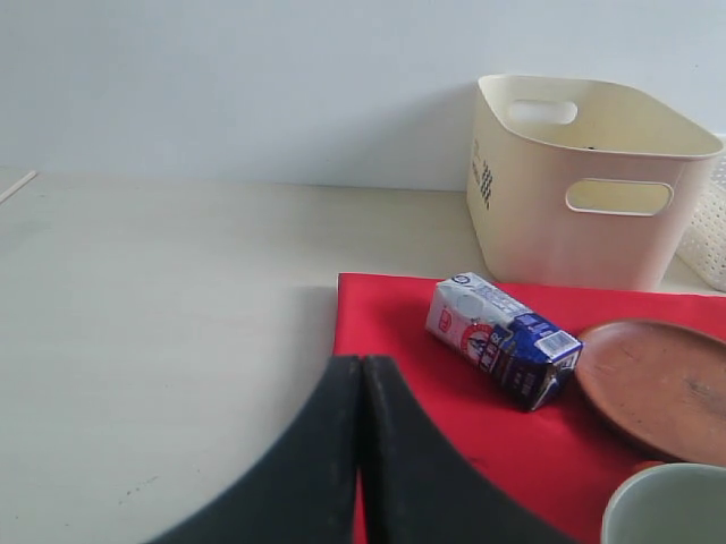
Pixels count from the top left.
Give a pixel on a small carton, and its distance along the optical axis in cm.
Answer:
(501, 341), 37 centimetres
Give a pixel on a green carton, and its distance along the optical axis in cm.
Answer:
No green carton in view, so I can't say.
Tell me how far into the scene the point at (204, 321) sits, measured from the camera. Answer in a sentence.
Answer:
Seen from the camera, the point at (204, 321) lies at a depth of 46 centimetres.
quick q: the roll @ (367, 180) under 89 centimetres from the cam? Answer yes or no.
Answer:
No roll in view, so I can't say.
Where along the depth axis is the point at (361, 330), counting from the camera? Answer in a sentence.
Answer:
In this image, the depth of the point at (361, 330) is roughly 44 centimetres.
